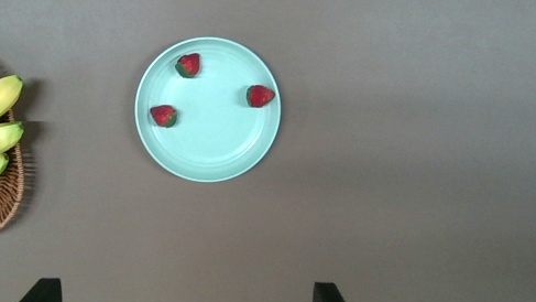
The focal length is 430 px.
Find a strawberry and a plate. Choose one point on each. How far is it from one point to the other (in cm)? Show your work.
Strawberry: pixel (163, 114), depth ≈ 58.2 cm
Plate: pixel (219, 138), depth ≈ 61.2 cm
Gap across the image ≈ 8.3 cm
Depth gap = 61.2 - 58.2 = 3.0 cm
Straight-line distance = sqrt(gap across the image^2 + depth gap^2) = sqrt(8.3^2 + 3.0^2) = 8.8 cm
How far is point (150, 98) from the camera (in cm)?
59.0
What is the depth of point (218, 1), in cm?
57.9
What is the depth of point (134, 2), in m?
0.575
